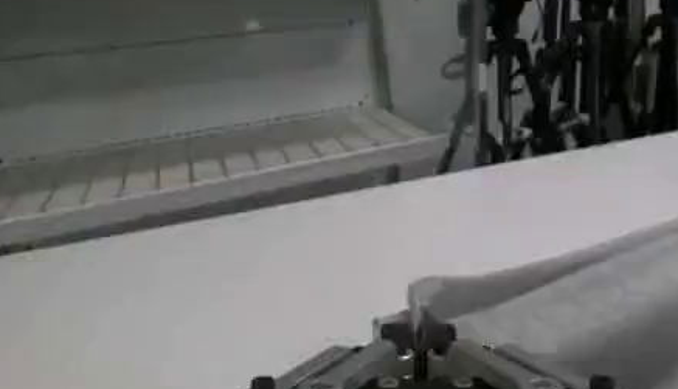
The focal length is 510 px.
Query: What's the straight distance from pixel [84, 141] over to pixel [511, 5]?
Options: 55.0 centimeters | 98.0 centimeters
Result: 98.0 centimeters
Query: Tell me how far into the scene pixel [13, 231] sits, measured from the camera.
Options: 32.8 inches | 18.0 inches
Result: 32.8 inches
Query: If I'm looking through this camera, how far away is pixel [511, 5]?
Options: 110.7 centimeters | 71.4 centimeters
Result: 110.7 centimeters
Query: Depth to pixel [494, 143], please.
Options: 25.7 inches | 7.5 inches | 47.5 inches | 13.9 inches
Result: 47.5 inches
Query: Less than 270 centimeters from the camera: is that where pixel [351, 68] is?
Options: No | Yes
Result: Yes
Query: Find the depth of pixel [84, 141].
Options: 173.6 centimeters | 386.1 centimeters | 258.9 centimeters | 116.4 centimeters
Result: 116.4 centimeters
